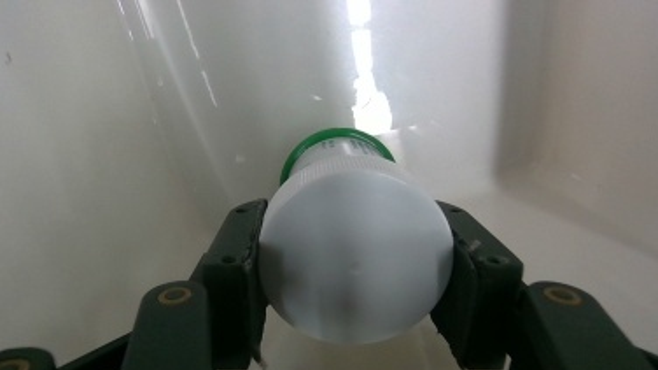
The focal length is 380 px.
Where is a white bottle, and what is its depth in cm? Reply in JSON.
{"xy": [357, 244], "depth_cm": 8.1}
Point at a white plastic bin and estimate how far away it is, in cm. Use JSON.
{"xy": [485, 85], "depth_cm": 15.0}
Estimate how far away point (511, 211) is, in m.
0.158
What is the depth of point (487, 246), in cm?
8.0
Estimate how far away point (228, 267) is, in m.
0.073
